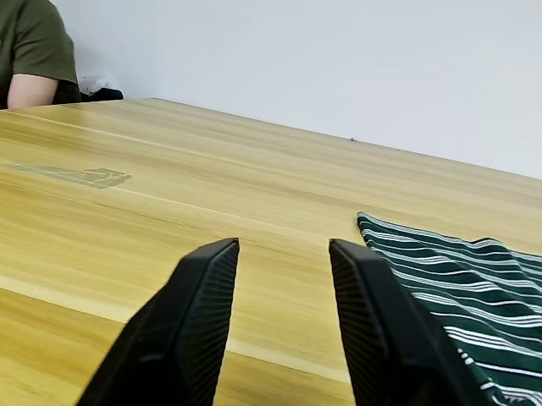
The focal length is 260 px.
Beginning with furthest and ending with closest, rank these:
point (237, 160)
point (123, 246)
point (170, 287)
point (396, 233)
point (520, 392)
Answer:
point (237, 160)
point (396, 233)
point (123, 246)
point (520, 392)
point (170, 287)

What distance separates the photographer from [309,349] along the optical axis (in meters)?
0.164

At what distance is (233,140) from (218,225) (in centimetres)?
33.6

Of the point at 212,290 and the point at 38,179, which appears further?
the point at 38,179

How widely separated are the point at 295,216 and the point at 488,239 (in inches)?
9.46

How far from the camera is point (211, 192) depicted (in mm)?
328

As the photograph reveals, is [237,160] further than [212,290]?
Yes

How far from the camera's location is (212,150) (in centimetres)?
46.6

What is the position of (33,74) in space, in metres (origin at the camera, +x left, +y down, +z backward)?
(0.573, -0.345, -0.596)

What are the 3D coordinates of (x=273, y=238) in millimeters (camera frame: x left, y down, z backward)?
(1, 20, -265)

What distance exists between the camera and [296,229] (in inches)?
11.38

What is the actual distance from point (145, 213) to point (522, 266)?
0.425m

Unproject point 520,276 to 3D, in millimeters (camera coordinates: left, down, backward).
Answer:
(-257, 59, -266)

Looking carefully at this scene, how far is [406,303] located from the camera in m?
0.060

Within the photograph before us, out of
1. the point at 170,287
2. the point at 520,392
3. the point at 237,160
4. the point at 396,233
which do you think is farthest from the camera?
the point at 237,160

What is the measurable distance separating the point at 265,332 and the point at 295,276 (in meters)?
0.065

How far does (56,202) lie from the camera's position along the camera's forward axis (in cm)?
24.7

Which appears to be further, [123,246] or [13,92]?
[13,92]

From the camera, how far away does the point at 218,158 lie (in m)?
0.442

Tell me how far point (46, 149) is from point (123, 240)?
9.68 inches

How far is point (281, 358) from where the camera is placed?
15.6cm

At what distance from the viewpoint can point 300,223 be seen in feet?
0.991

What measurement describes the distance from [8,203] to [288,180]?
0.323 m
